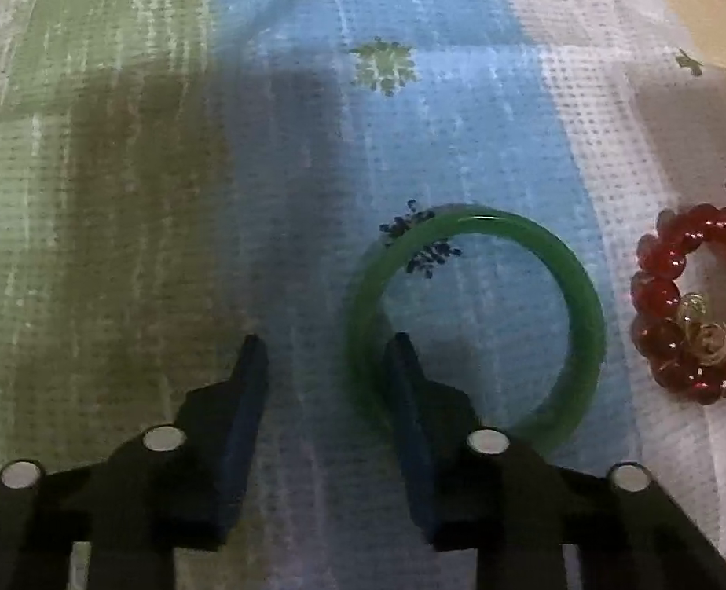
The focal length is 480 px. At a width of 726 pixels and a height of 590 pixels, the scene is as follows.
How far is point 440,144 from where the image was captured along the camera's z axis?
141mm

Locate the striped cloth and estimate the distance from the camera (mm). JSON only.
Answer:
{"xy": [129, 46], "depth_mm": 139}

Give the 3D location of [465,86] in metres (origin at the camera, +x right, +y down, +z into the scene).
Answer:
(0.035, -0.068, 0.146)

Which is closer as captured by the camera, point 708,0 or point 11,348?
point 11,348

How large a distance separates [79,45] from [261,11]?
0.230 ft

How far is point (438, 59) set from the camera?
147mm

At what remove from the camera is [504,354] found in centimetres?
12.9

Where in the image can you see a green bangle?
(478, 320)

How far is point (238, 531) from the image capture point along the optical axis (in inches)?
4.32

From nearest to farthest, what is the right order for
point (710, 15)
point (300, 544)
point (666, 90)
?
point (300, 544) < point (666, 90) < point (710, 15)

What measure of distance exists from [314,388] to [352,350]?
14mm

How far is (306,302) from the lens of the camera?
5.01 inches

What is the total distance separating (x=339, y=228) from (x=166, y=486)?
84 mm

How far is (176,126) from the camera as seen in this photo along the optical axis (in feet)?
0.440

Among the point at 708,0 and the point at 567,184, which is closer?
the point at 567,184

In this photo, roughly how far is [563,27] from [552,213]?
3.29 inches

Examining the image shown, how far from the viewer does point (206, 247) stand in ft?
0.417

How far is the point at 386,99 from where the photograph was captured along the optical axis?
0.142m

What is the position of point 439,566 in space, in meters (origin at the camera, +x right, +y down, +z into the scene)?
(0.021, 0.073, 0.113)
